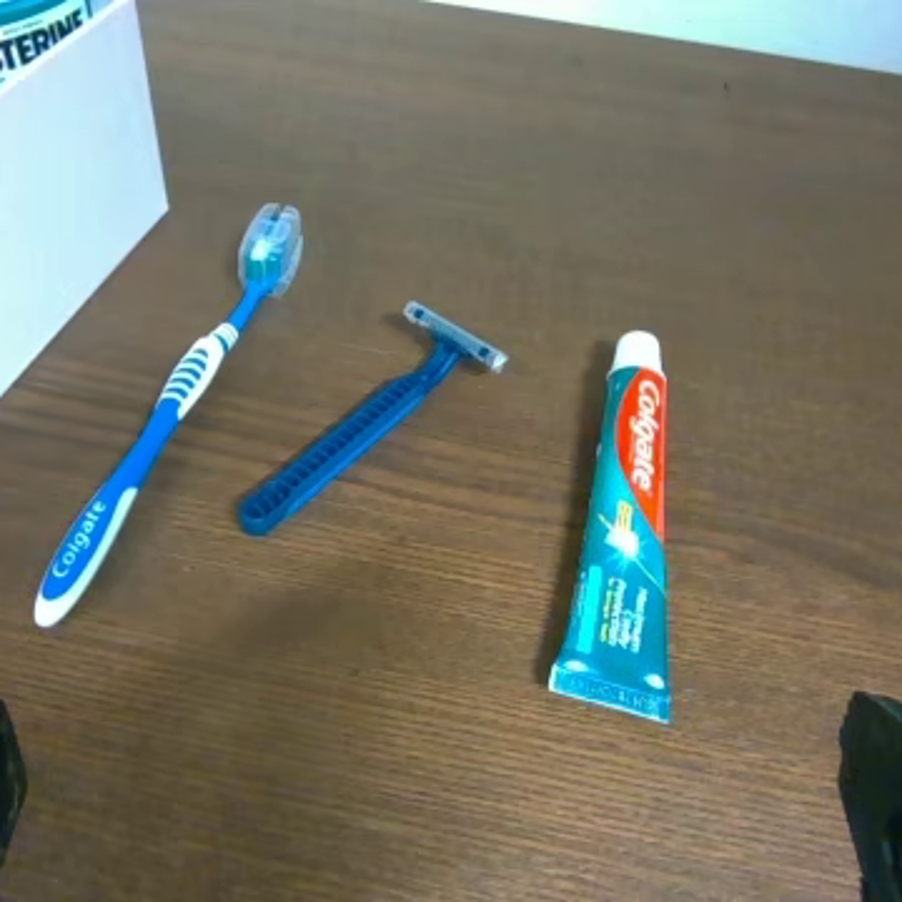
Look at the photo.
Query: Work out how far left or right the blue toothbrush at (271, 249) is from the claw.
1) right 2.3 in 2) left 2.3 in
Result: 2)
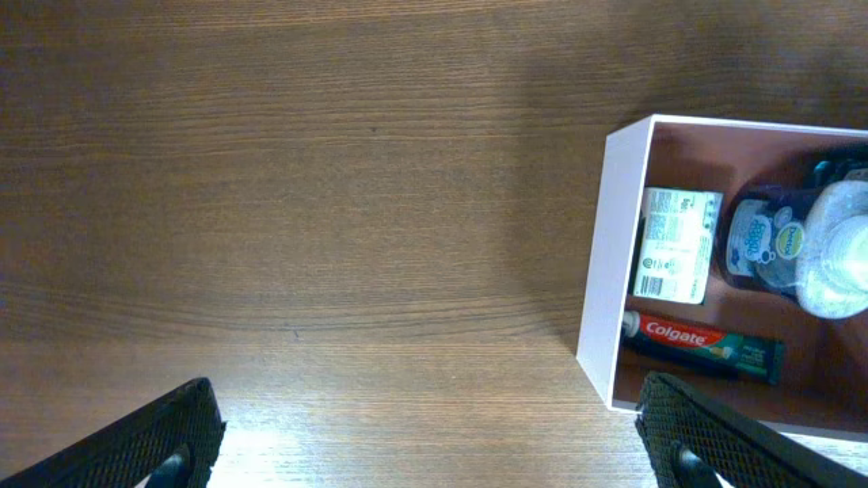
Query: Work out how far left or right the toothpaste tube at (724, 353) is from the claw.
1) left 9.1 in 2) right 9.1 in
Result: 2)
